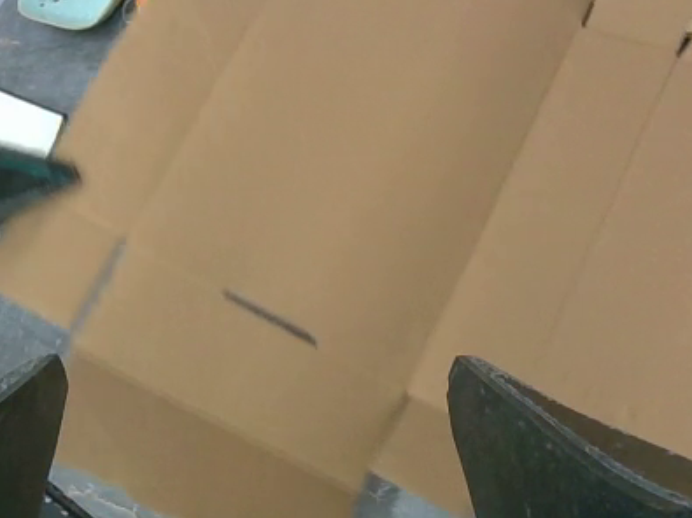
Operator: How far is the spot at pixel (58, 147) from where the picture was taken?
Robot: 35.0 centimeters
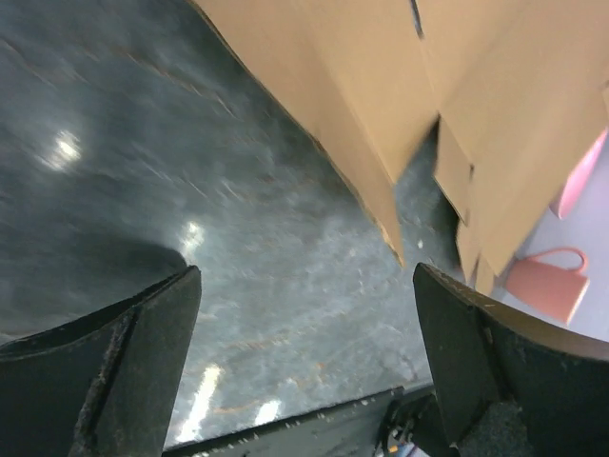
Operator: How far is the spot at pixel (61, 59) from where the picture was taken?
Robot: 9.6 centimeters
